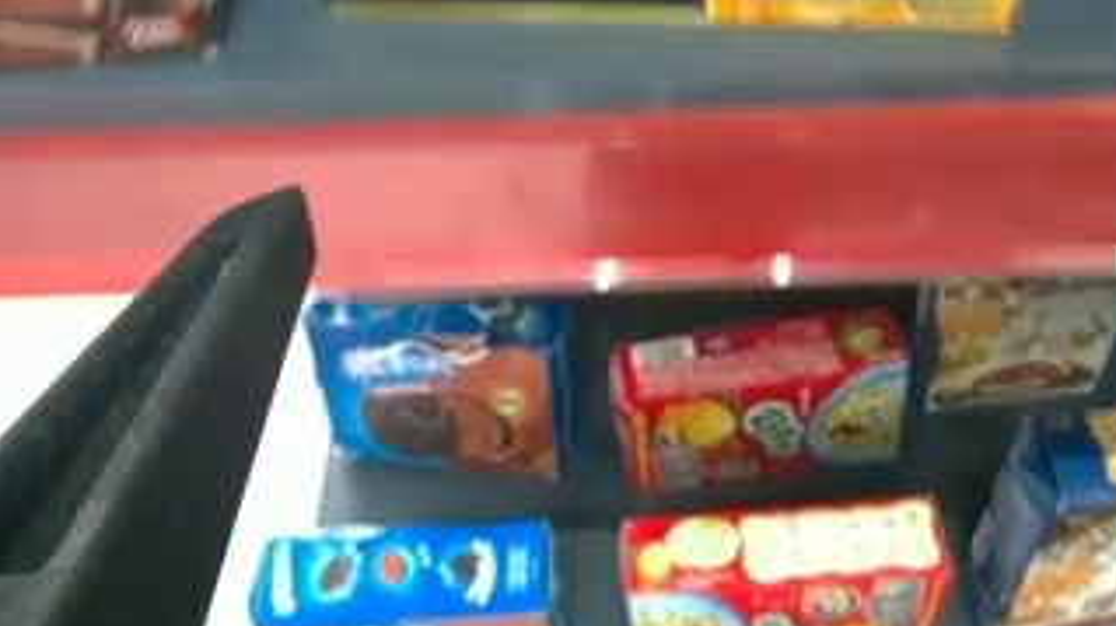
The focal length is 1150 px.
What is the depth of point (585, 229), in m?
0.258
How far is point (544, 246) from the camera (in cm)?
26.0
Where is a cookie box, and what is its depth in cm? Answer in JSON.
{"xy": [435, 372], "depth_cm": 57.9}
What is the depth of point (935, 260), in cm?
26.2
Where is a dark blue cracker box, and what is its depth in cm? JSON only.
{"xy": [404, 610], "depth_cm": 49.7}
